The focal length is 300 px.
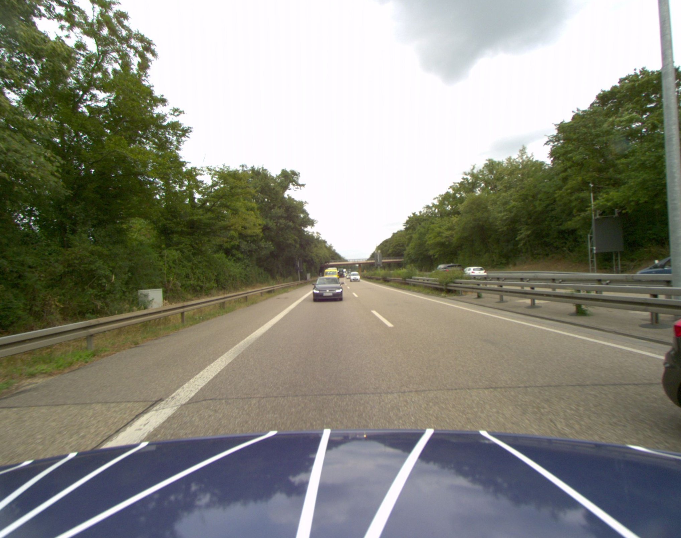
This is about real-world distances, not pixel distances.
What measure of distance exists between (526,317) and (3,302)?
13.2 metres

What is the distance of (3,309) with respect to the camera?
22.2ft

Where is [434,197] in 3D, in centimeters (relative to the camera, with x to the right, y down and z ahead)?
(2372, -1801, 7940)

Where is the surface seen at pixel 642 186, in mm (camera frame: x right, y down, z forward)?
(20796, -5663, 22085)

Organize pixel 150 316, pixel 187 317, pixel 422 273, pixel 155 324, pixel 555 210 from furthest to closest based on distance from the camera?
1. pixel 555 210
2. pixel 422 273
3. pixel 187 317
4. pixel 155 324
5. pixel 150 316

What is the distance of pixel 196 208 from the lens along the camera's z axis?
2055 centimetres

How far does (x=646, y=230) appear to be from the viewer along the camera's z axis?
25.6 meters

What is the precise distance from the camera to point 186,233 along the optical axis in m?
19.7

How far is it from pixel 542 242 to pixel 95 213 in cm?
4386

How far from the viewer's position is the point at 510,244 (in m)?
45.7

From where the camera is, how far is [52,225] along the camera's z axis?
12.8m

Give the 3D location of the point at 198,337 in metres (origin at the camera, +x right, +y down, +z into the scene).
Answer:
(-3.98, 1.91, 8.29)

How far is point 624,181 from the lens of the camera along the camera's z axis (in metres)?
26.7

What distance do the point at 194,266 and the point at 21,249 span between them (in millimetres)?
11253

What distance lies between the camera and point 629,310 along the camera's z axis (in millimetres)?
3136

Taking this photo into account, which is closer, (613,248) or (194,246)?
(194,246)

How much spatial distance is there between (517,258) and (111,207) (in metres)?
45.7

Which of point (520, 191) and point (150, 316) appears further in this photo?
point (520, 191)

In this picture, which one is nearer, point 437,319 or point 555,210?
point 437,319

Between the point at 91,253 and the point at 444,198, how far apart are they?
74.0m

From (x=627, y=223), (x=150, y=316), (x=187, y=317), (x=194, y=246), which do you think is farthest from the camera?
(x=627, y=223)

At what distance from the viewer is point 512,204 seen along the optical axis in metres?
40.4

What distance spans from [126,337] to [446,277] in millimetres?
15575
